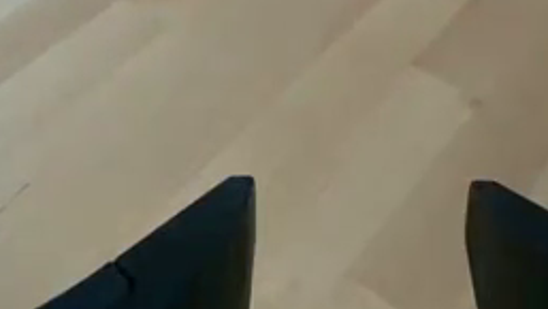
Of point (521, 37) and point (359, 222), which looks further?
point (521, 37)

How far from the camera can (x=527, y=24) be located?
41.3 centimetres

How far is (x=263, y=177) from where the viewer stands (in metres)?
0.36

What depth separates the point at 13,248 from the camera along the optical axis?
344 millimetres

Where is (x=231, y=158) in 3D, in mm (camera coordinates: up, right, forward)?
(-2, -22, 368)

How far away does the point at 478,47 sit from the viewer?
1.328 ft

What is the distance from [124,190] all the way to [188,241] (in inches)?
11.26

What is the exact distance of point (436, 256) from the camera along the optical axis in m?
0.33

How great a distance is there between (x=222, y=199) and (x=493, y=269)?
3.8 centimetres

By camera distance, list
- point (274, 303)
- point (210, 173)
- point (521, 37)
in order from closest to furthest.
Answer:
point (274, 303) < point (210, 173) < point (521, 37)

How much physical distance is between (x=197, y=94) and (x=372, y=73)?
0.10m

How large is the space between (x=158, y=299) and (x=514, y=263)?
4.5 centimetres

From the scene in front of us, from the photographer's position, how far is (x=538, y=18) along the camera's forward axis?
417 mm

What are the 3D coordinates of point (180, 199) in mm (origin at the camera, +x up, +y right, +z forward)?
(-22, -47, 355)

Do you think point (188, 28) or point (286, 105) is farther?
point (188, 28)

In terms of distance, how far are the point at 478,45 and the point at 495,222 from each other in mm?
334

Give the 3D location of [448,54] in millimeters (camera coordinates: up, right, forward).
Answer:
(60, 104, 403)

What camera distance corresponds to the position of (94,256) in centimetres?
33.8

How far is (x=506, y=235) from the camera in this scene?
8.9 centimetres

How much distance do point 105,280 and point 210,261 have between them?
0.45 inches

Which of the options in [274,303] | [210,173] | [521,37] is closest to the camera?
[274,303]

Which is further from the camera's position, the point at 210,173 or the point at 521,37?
the point at 521,37

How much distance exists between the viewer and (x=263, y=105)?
388 millimetres
